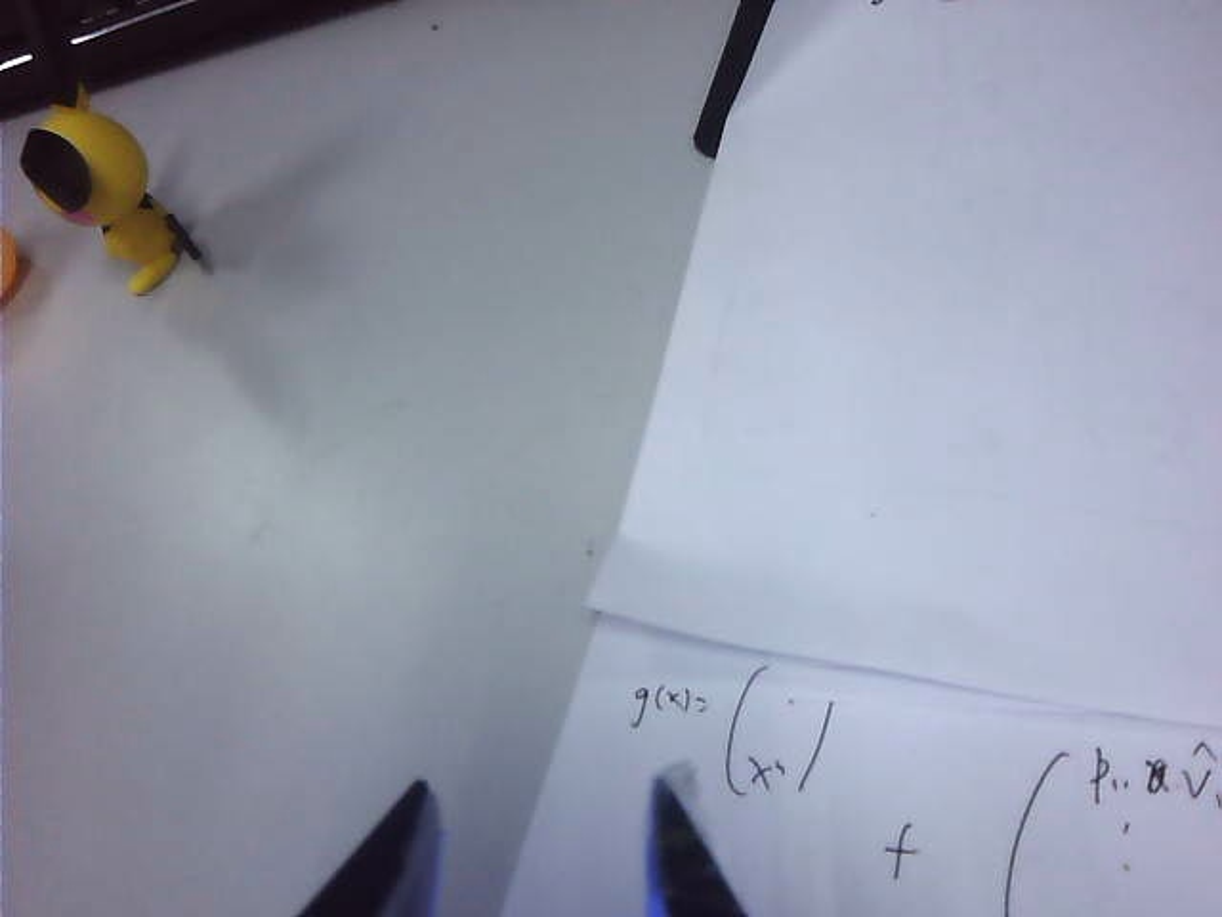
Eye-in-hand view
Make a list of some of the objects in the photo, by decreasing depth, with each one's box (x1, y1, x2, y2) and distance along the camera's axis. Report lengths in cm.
- orange round object: [0, 227, 19, 298], 27.5 cm
- yellow toy figurine: [21, 88, 200, 294], 23.3 cm
- white paper sheet: [590, 0, 1222, 724], 18.1 cm
- white paper sheet: [502, 617, 1222, 917], 14.4 cm

